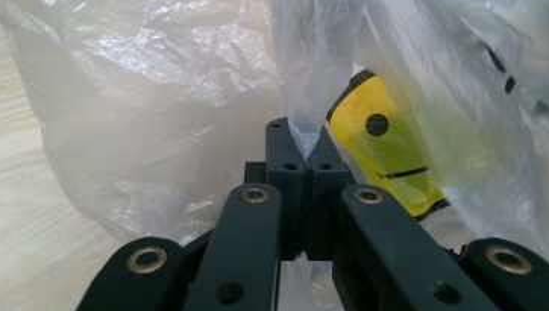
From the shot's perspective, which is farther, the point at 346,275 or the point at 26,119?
the point at 26,119

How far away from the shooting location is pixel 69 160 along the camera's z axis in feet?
0.628

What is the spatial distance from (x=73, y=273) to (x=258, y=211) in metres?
0.148

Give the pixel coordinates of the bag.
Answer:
(176, 78)

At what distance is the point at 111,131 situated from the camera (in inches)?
7.84

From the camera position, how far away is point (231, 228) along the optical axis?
0.066 m

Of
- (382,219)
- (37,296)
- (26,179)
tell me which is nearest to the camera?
(382,219)

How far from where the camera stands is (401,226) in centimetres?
6.7

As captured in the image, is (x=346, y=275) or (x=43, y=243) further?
(x=43, y=243)

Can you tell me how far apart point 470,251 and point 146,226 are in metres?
0.168

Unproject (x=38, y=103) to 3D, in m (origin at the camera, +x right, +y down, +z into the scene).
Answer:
(-0.147, -0.032, 0.201)

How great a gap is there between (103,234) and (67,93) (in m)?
0.091

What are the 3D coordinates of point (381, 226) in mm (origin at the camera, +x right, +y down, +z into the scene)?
(21, 14, 67)

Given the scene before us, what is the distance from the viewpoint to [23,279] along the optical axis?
16.2 centimetres

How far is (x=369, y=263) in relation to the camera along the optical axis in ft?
0.205

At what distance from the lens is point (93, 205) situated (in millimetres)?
185

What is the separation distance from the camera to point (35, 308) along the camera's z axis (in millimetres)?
158
